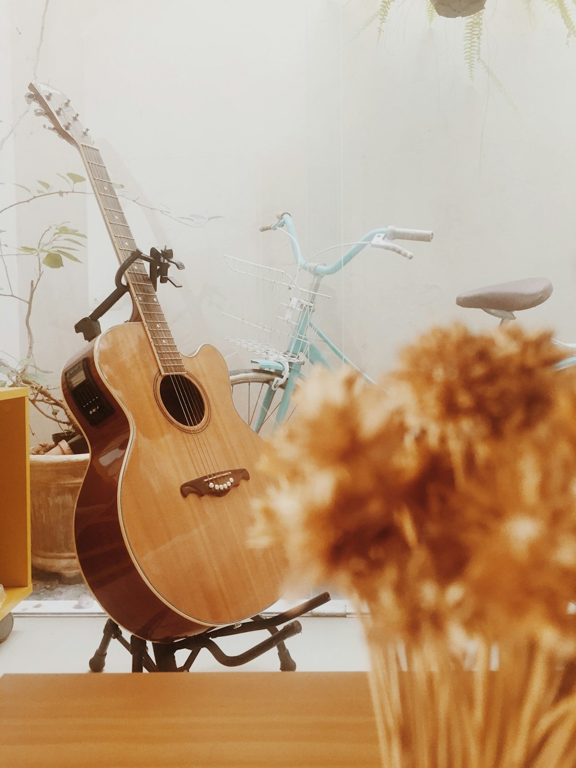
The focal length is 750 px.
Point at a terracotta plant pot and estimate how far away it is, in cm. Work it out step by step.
Location: (55, 511)
Edges: (53, 571), (56, 454)
Apparent span = sqrt((56 - 53)^2 + (571 - 454)^2) = 117 px
Physical span: about 28.1 cm
Distance = focal length * physical span / apparent span = 750 * 28.1 / 117 = 180.1 cm
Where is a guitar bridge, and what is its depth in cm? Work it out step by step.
Location: (214, 483)
Edges: (180, 491), (249, 475)
Apparent span = sqrt((249 - 180)^2 + (491 - 475)^2) = 71 px
Physical span: about 12.2 cm
Distance = focal length * physical span / apparent span = 750 * 12.2 / 71 = 128.9 cm
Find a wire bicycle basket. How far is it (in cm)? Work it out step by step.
Location: (271, 311)
Edges: (243, 258), (296, 359)
Apparent span = sqrt((296 - 243)^2 + (359 - 258)^2) = 114 px
Physical span: about 30.0 cm
Distance = focal length * physical span / apparent span = 750 * 30.0 / 114 = 197.4 cm
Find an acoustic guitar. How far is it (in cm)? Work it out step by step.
Location: (160, 458)
Edges: (48, 86), (202, 631)
Apparent span = sqrt((202 - 48)^2 + (631 - 86)^2) = 566 px
Physical span: about 94.8 cm
Distance = focal length * physical span / apparent span = 750 * 94.8 / 566 = 125.6 cm
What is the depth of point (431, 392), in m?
0.505
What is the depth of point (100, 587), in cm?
120.0
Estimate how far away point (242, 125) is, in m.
1.962
